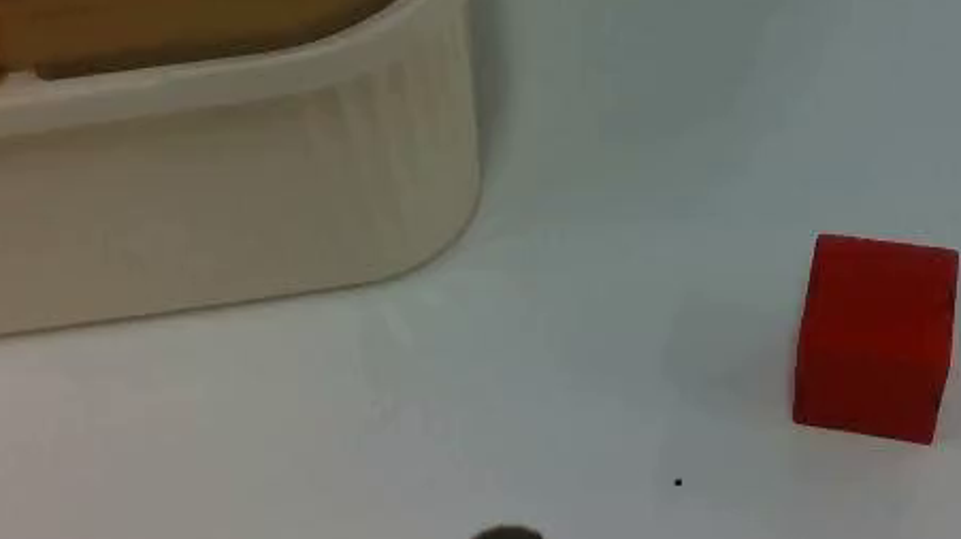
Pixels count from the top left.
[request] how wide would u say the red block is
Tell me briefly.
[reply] It's about 1.9 inches across.
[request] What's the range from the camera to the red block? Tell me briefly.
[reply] 16.4 inches, roughly.
